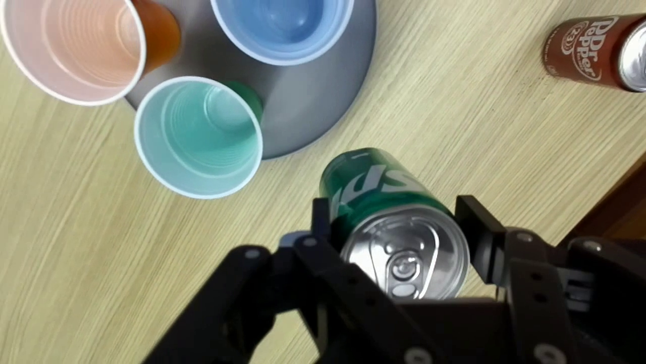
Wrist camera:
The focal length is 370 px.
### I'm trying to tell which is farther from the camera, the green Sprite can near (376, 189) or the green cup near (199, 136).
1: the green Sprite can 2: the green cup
2

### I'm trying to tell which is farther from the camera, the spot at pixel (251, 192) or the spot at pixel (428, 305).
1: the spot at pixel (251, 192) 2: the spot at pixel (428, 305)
1

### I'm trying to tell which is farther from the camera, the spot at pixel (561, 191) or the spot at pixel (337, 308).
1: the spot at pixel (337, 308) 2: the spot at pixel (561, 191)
2

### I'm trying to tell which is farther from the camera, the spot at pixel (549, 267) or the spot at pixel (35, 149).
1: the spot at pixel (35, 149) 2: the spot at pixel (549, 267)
1

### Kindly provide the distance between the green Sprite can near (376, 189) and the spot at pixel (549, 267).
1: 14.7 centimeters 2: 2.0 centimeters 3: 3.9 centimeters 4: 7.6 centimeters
4

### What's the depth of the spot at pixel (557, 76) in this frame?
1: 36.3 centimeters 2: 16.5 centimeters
1

